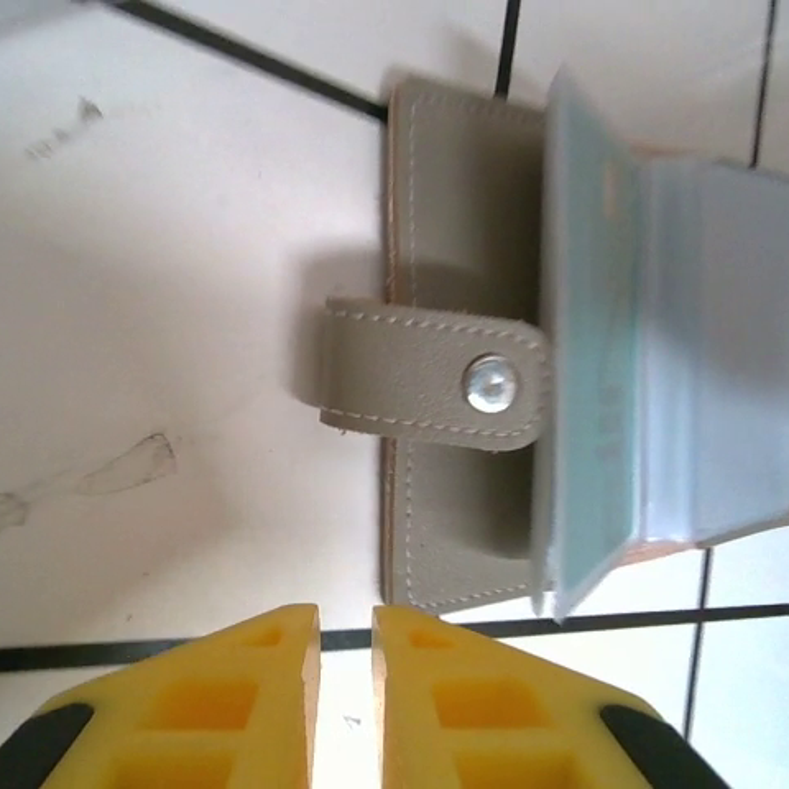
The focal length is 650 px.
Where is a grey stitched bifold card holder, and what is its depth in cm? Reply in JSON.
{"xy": [528, 221], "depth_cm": 13.3}
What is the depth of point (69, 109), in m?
0.095
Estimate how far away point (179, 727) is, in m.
0.072
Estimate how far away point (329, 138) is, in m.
0.117
